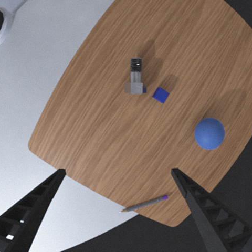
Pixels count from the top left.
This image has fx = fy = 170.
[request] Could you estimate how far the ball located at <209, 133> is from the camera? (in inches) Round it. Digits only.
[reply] 10
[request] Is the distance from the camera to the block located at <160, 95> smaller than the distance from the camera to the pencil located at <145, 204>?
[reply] yes
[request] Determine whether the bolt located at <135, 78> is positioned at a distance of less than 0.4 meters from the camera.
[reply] yes
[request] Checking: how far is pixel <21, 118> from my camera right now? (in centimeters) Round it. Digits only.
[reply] 28
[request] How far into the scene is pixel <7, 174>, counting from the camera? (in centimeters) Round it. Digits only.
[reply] 30
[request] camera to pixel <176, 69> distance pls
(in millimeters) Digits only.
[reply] 269
